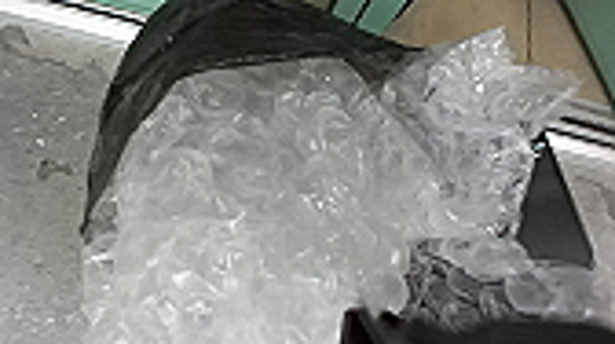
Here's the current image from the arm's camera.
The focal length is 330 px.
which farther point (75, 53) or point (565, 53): Point (565, 53).
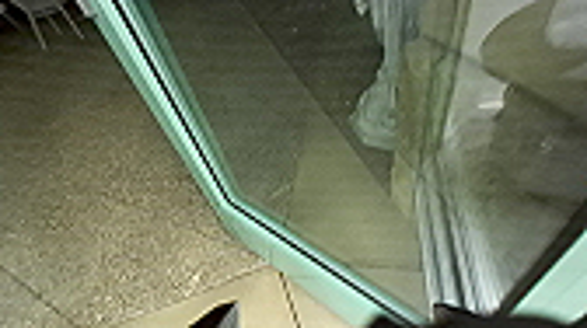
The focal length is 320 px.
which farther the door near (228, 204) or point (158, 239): Point (158, 239).
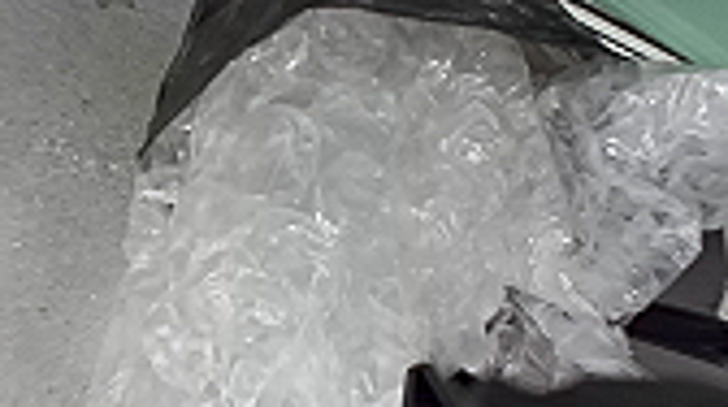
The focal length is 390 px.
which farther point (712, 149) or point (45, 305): Point (45, 305).
